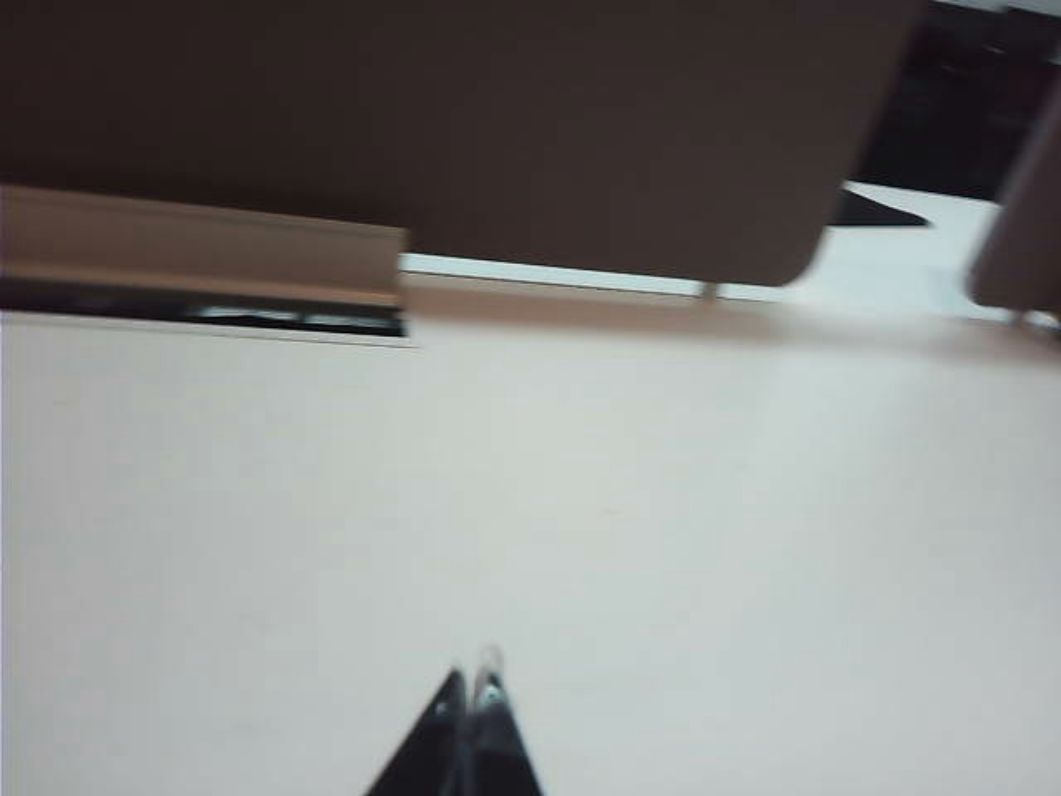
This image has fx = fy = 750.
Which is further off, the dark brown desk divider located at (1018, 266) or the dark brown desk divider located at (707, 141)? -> dark brown desk divider located at (1018, 266)
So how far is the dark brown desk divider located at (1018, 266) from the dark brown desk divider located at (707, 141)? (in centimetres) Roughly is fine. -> 42
